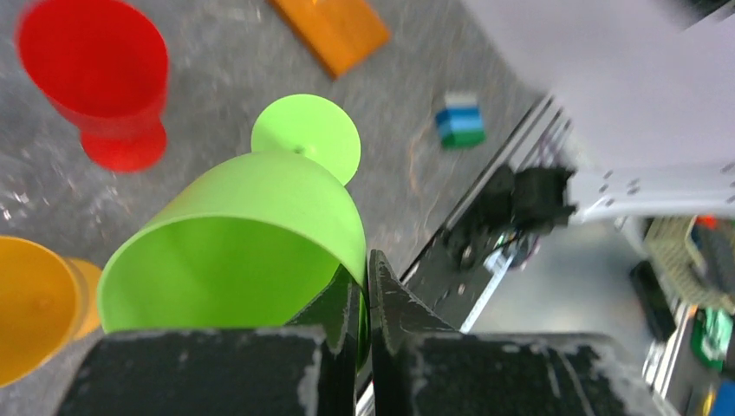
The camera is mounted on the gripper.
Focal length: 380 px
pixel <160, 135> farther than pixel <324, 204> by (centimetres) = 26.7
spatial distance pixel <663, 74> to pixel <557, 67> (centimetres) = 16.0
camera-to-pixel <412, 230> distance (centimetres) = 52.7
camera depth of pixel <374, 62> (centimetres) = 54.8
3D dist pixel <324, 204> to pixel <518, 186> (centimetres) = 42.3
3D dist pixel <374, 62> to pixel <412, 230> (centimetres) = 25.0
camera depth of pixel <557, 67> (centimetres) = 67.9
